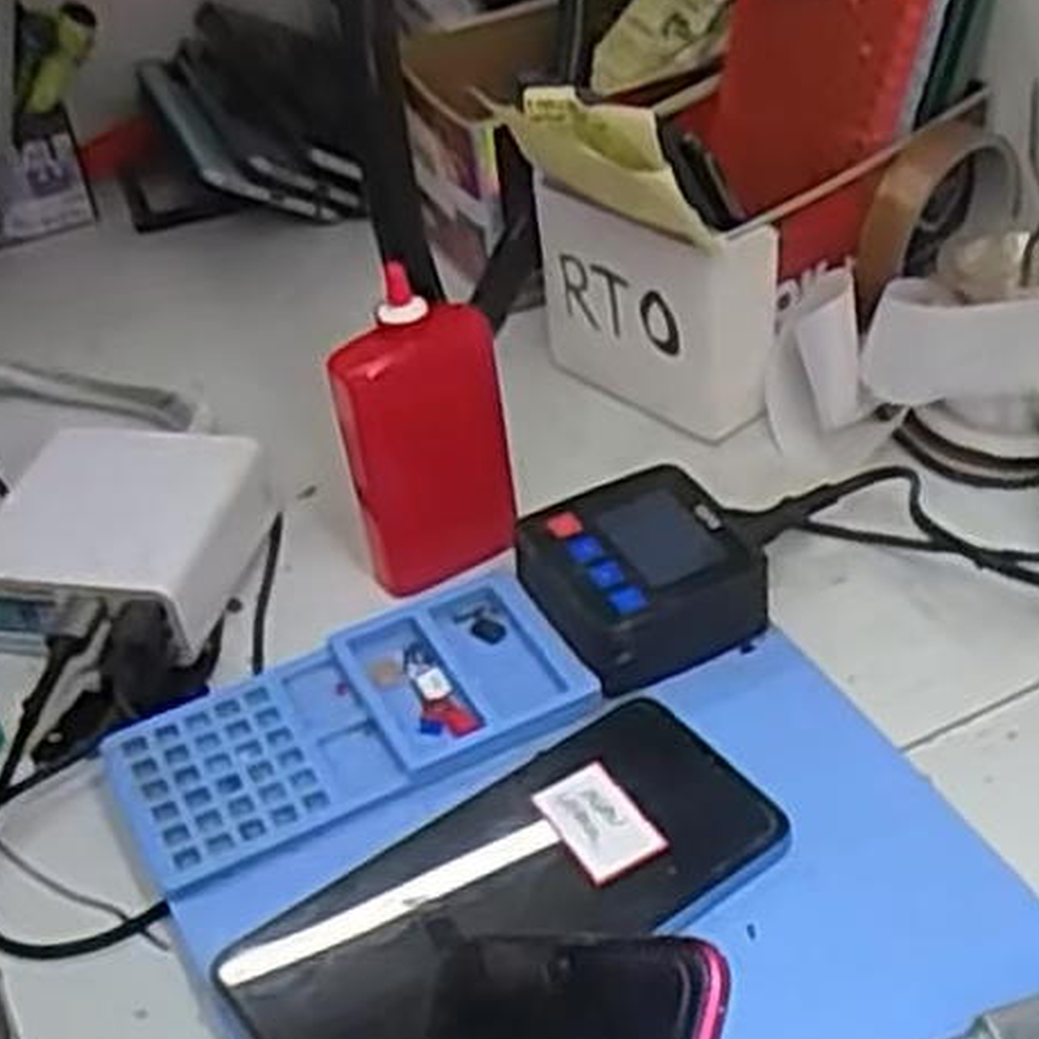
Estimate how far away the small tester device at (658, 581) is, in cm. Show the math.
Edges: (552, 627), (756, 541)
True size: about 7.7 cm
Size in pixels = sqrt((756 - 552)^2 + (627 - 541)^2) = 221 px
Focal length: about 1580 px
Depth = focal length * true size / size in pixels = 1580 * 7.7 / 221 = 55.0 cm
